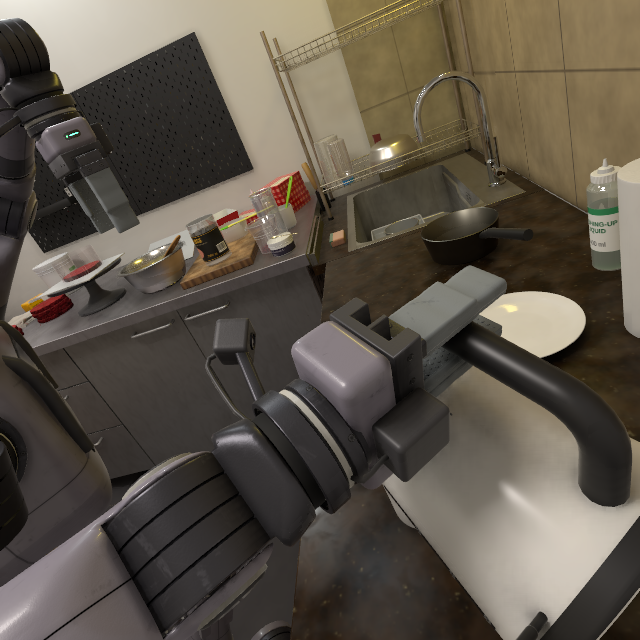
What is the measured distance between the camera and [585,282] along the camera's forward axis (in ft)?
2.51

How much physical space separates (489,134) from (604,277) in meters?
0.71

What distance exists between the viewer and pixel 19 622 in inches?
6.05

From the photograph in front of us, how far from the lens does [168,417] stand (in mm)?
1768

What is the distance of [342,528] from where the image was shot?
1.729 feet

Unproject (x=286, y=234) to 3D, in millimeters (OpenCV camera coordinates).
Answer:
(-108, -275, 1383)

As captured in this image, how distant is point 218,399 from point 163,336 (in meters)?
0.34

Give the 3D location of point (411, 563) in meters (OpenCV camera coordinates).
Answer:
(0.098, 0.261, 0.461)

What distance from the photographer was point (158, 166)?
197.6 cm

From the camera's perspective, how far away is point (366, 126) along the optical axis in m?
1.85

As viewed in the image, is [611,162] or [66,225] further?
[66,225]

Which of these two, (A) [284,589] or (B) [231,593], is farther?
(A) [284,589]

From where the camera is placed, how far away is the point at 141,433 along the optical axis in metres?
1.82

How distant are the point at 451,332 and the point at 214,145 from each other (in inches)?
76.49

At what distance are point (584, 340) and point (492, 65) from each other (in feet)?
3.43

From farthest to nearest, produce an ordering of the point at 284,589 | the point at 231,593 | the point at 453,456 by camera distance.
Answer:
the point at 284,589 → the point at 453,456 → the point at 231,593

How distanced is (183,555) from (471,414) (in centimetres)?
19.5

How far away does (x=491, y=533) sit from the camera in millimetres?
250

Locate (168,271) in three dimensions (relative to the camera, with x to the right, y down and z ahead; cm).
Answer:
(-53.1, -17.0, 150.5)

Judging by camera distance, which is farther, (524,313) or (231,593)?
(524,313)

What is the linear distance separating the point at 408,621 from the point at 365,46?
1896 mm

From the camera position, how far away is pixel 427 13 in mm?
1648

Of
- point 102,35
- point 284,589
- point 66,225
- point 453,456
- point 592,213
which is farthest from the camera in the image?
point 66,225
